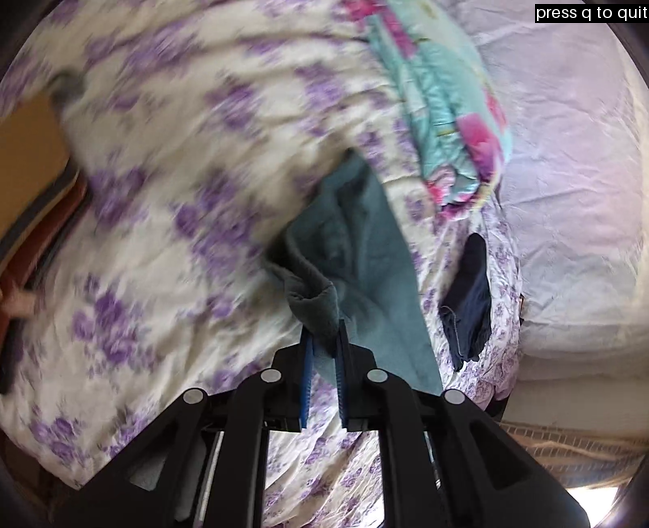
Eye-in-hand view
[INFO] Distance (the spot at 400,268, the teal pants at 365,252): 6.3 centimetres.
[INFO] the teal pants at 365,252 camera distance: 23.2 centimetres.
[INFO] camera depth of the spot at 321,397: 21.1 centimetres.
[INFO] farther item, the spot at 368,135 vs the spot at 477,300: The spot at 477,300.
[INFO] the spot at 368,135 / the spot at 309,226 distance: 13.7 centimetres.
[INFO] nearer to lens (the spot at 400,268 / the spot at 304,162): The spot at 304,162.
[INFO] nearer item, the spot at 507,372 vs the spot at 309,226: The spot at 309,226.
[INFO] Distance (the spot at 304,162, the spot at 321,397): 21.0 centimetres.
